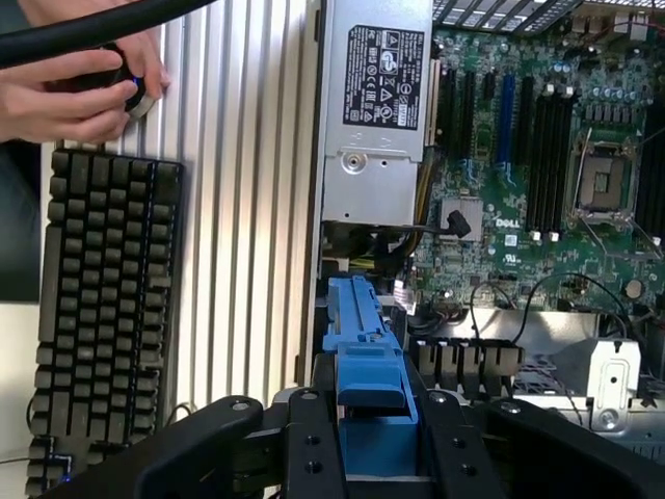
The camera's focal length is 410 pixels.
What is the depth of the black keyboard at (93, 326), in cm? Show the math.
True size: about 12.4 cm
Opposite edges: (39, 322), (169, 333)
Size in the image = sqrt((169 - 39)^2 + (333 - 322)^2) = 130 px
Distance from the camera = focal length * true size / size in the image = 410 * 12.4 / 130 = 39.1 cm
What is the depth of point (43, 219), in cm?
41.9
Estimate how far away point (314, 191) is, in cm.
27.0
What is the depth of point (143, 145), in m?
0.43
